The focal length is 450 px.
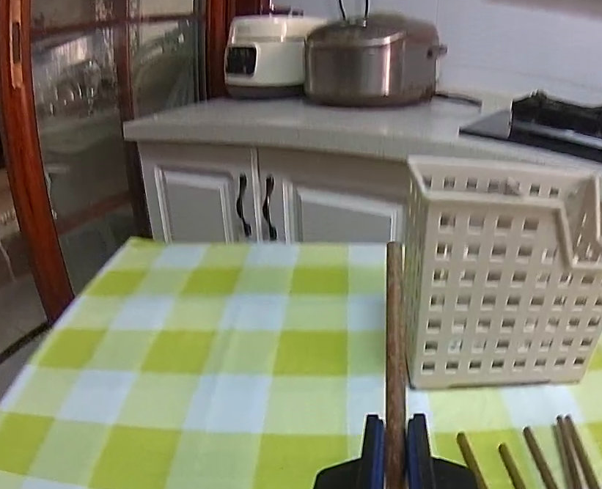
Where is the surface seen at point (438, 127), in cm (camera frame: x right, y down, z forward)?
(22.5, -20.5, 73.4)

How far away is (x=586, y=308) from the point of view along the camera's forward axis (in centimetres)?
25.8

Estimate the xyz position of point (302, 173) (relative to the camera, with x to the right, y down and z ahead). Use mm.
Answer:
(0, -128, 815)

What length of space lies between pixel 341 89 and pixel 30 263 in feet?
2.835

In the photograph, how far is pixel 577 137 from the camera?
687 millimetres

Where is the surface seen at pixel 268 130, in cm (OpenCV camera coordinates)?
(-6.4, -20.5, 79.8)

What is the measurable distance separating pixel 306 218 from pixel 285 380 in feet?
1.799

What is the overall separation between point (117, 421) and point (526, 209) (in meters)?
0.306

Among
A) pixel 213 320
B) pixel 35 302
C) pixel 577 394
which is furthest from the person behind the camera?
pixel 35 302

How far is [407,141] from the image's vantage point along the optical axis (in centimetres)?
65.8

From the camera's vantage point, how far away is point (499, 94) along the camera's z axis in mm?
1073

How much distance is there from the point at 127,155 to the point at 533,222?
122.5 cm

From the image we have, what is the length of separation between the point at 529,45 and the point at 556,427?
41.42 inches

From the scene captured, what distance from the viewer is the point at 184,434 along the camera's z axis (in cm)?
27.9

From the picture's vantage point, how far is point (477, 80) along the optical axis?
1094mm

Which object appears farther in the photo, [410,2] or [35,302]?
[35,302]

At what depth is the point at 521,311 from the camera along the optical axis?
0.265 metres

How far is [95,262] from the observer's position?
1.209 m

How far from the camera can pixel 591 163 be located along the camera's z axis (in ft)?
1.811

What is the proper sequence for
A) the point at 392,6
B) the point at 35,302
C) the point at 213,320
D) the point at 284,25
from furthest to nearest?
the point at 35,302, the point at 392,6, the point at 284,25, the point at 213,320

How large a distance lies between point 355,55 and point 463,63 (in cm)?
40.8

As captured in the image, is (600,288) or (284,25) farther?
(284,25)
